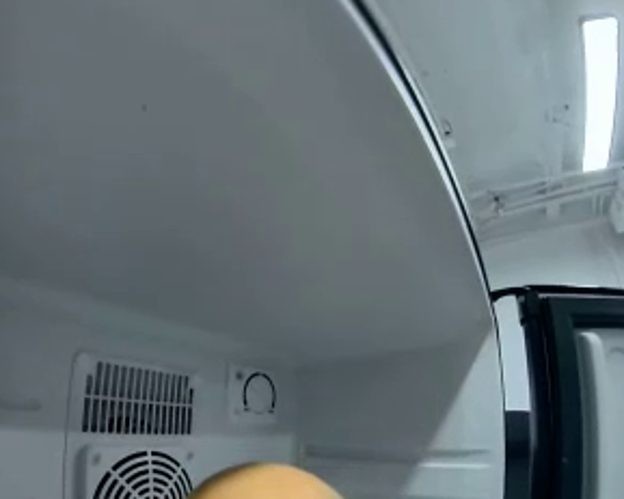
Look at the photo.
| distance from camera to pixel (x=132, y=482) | 0.151 m |
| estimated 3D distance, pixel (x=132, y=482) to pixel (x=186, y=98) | 0.213 m |
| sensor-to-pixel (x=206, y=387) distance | 0.237 m |
